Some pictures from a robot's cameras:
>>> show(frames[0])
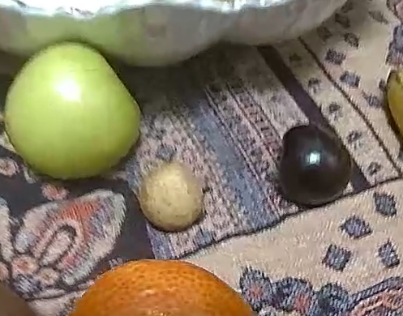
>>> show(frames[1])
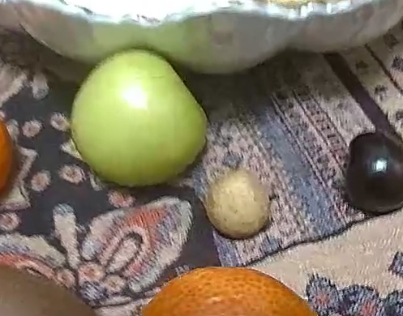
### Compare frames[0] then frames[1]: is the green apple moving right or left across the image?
Right

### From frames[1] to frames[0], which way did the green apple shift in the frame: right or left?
Left

